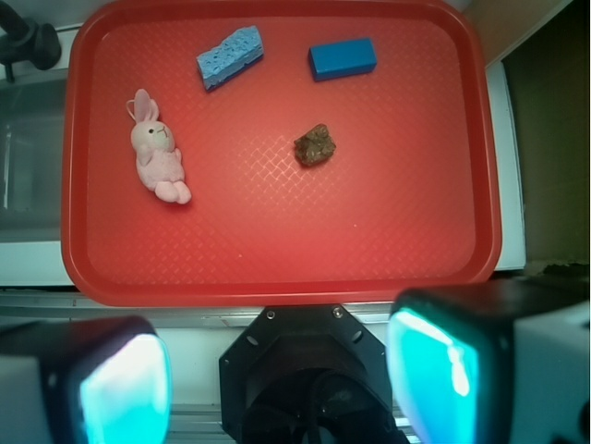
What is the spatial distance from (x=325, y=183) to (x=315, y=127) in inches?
2.08

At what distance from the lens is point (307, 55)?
0.980 feet

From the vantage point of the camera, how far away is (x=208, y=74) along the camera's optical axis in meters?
0.282

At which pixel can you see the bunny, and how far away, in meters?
[158,160], 0.265 meters

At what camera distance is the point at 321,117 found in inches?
11.61

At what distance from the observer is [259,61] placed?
29.7 cm

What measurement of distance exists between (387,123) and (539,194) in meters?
0.164

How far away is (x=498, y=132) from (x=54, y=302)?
474 millimetres

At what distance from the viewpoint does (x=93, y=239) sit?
0.283m

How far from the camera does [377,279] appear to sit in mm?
284

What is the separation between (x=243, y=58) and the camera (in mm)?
286

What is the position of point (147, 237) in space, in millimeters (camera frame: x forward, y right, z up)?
(284, -126, -10)

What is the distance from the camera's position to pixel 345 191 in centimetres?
29.0

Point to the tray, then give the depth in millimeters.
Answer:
[278,260], 285 millimeters

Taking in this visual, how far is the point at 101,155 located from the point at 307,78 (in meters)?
0.215

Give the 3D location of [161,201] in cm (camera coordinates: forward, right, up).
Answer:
(28.7, -11.3, 2.4)
